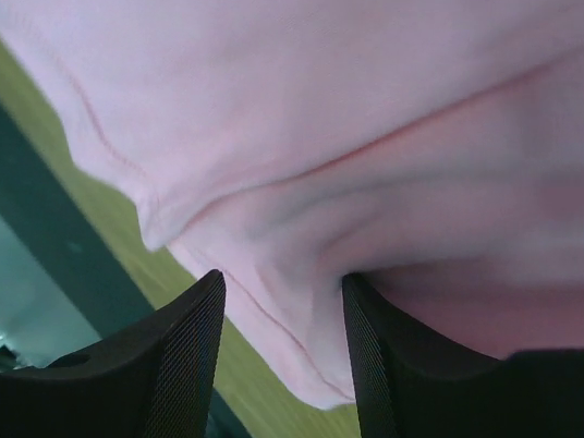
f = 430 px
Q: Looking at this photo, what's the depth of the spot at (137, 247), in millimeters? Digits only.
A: 232
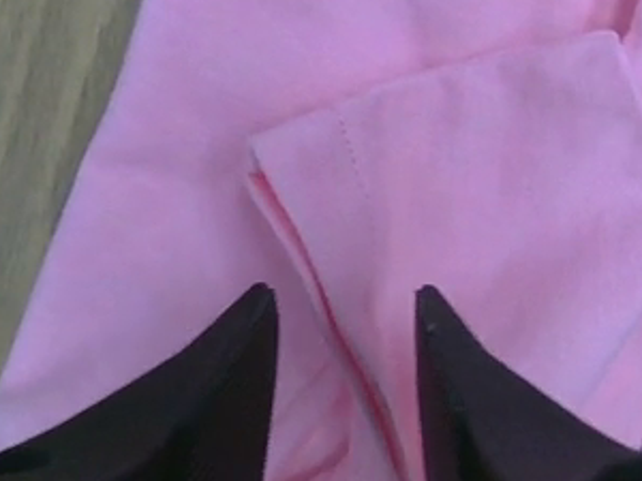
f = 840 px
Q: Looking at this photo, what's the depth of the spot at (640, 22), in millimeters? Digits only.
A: 157
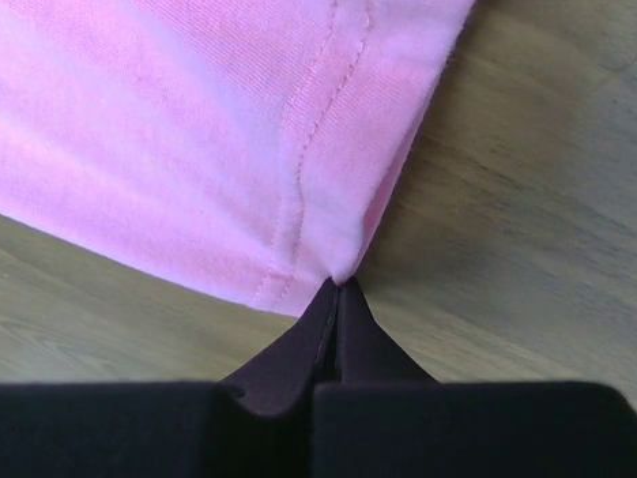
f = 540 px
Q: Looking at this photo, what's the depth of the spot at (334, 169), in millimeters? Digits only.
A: 112
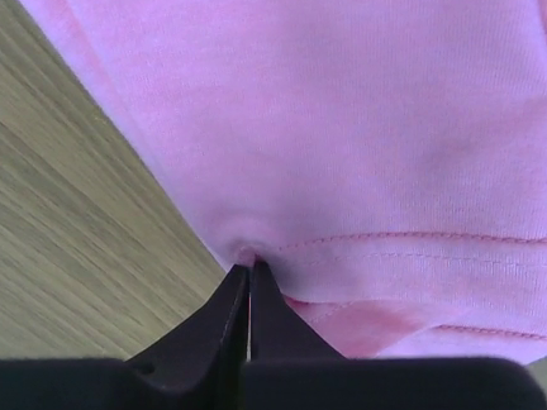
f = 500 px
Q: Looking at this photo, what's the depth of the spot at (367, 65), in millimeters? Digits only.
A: 105
